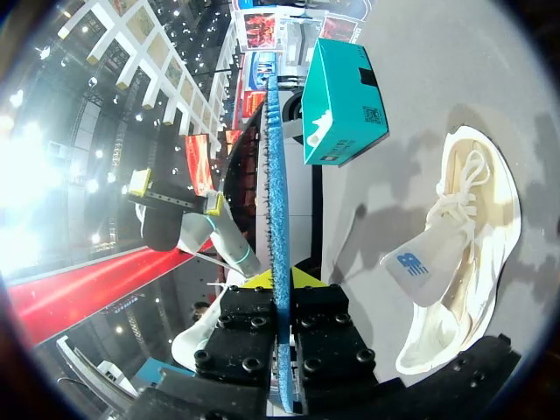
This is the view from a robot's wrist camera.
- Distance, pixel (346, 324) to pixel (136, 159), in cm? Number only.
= 600
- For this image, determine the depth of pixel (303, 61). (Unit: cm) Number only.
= 451
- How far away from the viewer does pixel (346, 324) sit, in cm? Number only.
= 6
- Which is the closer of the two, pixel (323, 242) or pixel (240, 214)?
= pixel (323, 242)
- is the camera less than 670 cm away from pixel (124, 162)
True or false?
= true
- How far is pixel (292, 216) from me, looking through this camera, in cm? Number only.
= 264
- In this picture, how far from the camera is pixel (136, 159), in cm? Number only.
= 407
